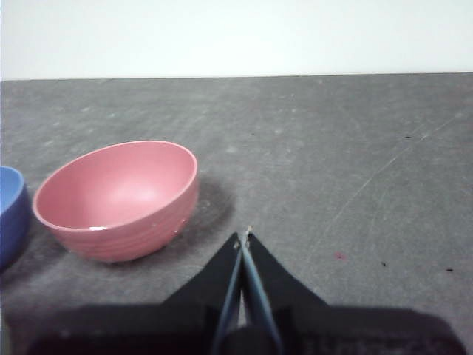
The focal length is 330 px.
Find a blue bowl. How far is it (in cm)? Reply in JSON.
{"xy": [9, 225], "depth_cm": 29.7}
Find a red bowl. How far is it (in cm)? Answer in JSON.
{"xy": [115, 203], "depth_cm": 37.8}
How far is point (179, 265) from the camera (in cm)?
31.7
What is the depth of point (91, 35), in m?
0.814
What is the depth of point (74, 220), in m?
0.336
